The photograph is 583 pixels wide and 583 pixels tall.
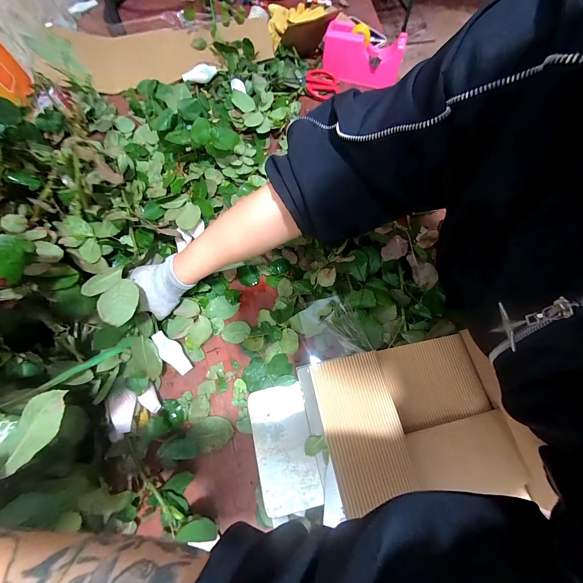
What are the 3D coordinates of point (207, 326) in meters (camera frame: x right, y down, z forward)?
(-0.146, 0.061, 0.442)

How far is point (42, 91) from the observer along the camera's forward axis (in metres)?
0.619

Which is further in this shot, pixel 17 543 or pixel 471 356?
pixel 471 356

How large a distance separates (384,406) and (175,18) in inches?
43.52

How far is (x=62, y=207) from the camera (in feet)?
1.435

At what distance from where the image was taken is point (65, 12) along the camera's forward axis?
0.802m

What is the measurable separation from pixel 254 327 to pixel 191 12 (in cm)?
90.6

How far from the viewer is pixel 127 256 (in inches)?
19.34

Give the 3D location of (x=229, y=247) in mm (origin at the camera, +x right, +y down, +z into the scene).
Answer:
(-82, -57, 334)

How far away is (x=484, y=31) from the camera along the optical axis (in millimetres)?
176

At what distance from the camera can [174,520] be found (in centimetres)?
35.6

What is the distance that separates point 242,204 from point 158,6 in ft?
3.436

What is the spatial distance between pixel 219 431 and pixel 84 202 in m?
0.456

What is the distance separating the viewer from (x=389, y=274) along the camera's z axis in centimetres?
39.9

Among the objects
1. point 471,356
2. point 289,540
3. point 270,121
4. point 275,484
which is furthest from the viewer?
point 270,121

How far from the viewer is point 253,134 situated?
619 mm

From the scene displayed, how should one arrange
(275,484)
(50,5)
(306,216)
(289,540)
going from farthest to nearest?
(50,5), (275,484), (306,216), (289,540)

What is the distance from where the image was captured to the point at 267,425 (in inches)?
16.01

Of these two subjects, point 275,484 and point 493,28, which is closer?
point 493,28

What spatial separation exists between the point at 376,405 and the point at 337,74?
2.655ft

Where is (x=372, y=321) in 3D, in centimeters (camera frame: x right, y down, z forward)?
(10.7, 4.0, 33.6)

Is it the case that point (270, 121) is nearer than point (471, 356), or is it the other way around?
point (471, 356)

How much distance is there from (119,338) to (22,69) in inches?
28.56
